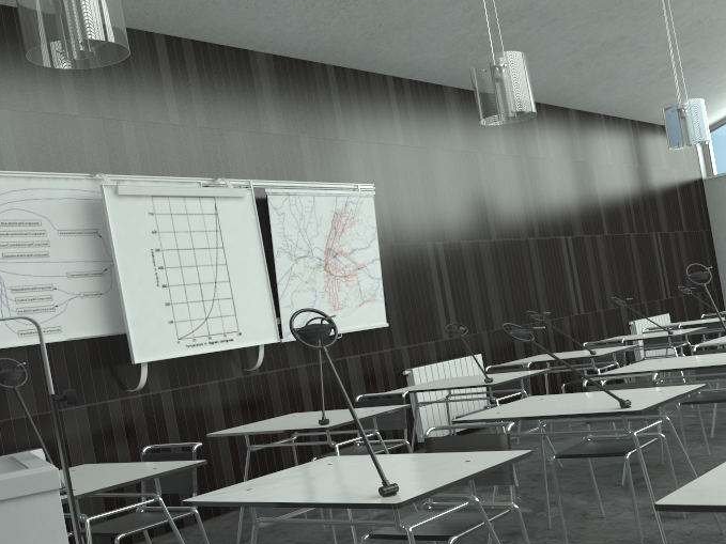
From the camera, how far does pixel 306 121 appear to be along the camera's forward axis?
24.8 feet

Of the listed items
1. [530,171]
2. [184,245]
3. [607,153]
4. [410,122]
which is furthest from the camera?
[607,153]

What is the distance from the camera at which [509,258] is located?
31.0 ft

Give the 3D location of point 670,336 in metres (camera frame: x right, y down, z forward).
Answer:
(2.63, 0.54, 7.93)

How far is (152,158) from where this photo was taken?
6.36 m

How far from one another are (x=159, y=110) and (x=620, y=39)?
17.0 feet

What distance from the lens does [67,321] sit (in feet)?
18.5

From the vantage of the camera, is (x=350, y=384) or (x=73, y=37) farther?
(x=350, y=384)

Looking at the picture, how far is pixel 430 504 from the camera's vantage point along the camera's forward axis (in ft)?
11.5

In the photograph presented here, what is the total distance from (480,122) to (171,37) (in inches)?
90.1

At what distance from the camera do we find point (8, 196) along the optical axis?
18.1ft

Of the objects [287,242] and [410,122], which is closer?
[287,242]

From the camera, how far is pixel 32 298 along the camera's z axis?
550 centimetres

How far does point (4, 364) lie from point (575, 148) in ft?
24.3

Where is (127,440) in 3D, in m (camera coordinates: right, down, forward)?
(-1.43, 1.03, 5.83)

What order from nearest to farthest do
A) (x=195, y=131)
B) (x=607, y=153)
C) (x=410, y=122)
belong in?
(x=195, y=131) → (x=410, y=122) → (x=607, y=153)

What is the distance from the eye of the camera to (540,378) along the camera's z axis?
951 centimetres

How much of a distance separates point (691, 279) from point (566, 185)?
225 inches

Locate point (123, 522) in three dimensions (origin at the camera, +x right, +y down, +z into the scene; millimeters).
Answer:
(-1061, 1112, 4234)

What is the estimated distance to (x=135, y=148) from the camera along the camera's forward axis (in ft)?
20.6

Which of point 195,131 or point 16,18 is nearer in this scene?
point 16,18

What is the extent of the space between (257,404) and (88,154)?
2.00 meters

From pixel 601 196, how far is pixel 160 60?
6276 mm
